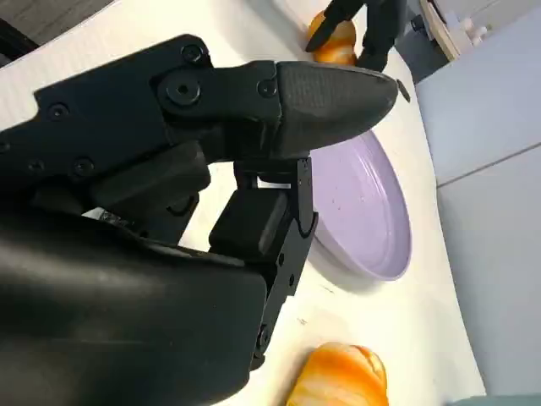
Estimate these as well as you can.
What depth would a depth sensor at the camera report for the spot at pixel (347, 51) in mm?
It's about 414 millimetres away.

